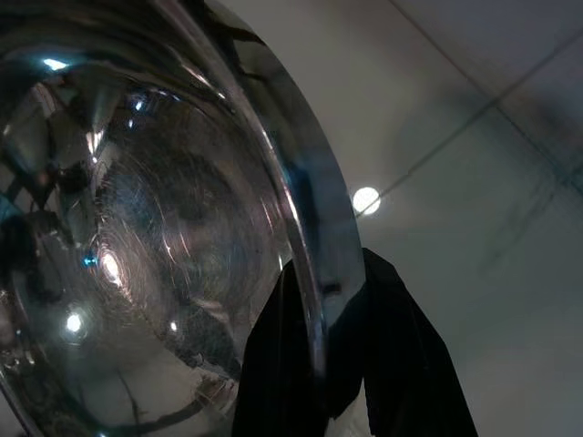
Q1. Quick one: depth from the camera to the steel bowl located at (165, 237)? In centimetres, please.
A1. 13.6 cm or so.

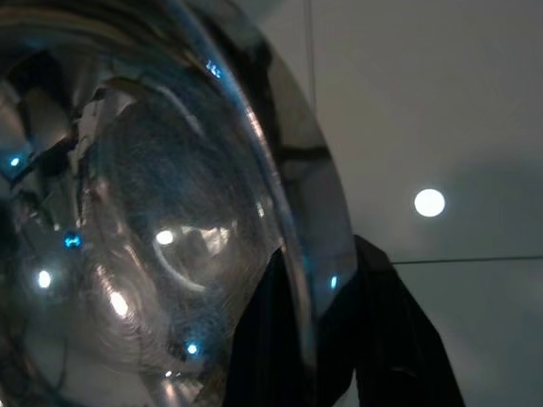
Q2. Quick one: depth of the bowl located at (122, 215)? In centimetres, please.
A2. 14.5 cm or so.

